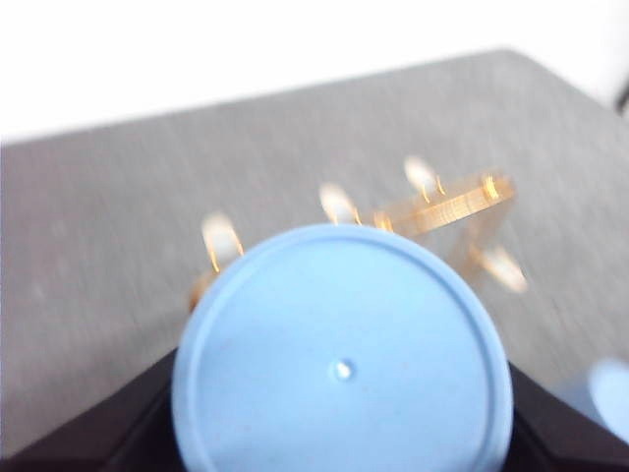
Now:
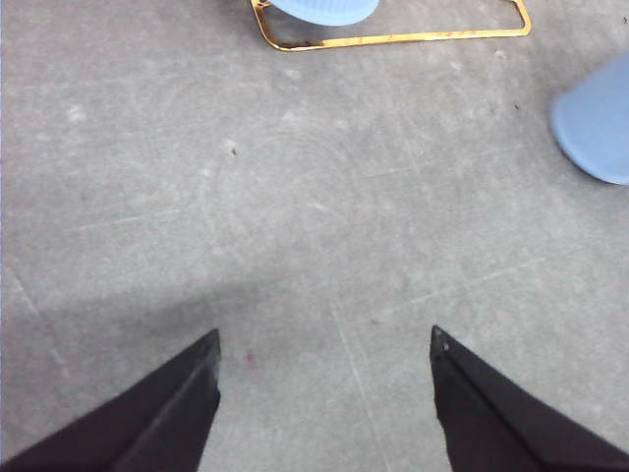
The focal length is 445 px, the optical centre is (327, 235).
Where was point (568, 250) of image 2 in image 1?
out of view
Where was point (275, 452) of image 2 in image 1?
out of view
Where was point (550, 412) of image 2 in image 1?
on the gripper
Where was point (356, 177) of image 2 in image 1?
out of view
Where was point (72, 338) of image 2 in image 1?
out of view
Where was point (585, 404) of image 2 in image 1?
out of view
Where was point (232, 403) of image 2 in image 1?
out of view
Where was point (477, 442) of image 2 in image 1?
on the gripper
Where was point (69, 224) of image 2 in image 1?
out of view
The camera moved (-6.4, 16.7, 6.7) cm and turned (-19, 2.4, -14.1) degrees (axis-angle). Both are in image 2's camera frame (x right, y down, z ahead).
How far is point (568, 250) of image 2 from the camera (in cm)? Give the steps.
Same point in image 1: out of view, so can't triangulate
Estimated depth ≈ 30.3 cm
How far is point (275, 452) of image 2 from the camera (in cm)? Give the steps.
Same point in image 1: out of view, so can't triangulate
Estimated depth ≈ 20.7 cm
